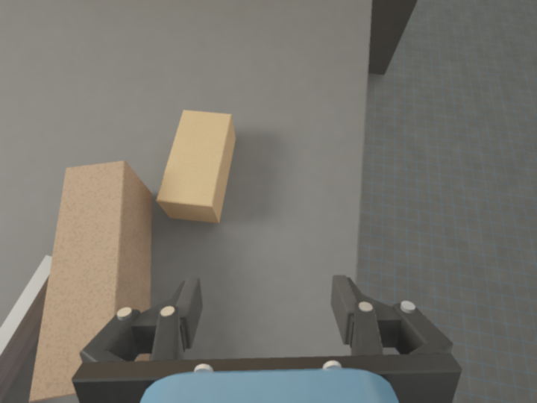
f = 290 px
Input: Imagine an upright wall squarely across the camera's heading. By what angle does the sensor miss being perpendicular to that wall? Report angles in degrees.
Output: 25
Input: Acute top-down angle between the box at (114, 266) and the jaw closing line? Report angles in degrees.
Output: 83
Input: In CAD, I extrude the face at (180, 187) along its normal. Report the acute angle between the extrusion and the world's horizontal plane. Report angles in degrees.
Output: 90
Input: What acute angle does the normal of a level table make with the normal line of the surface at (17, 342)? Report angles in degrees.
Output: 90
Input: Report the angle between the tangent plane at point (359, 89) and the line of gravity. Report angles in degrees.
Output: 90
